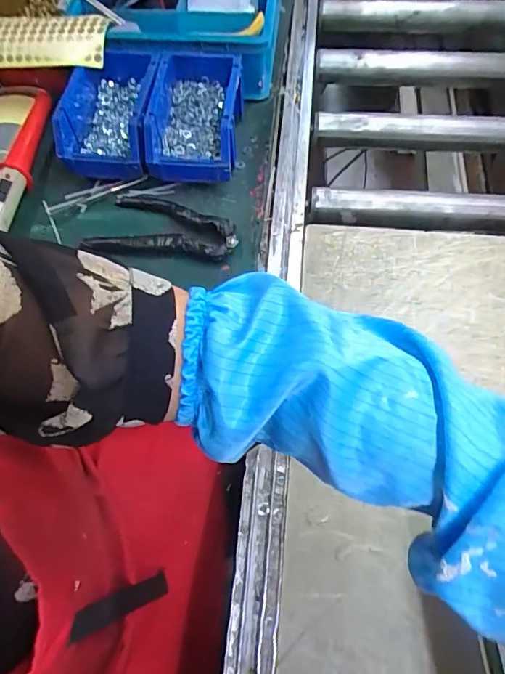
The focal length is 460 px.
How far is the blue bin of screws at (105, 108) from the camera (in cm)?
57.7
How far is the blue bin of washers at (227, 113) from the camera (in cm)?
56.6
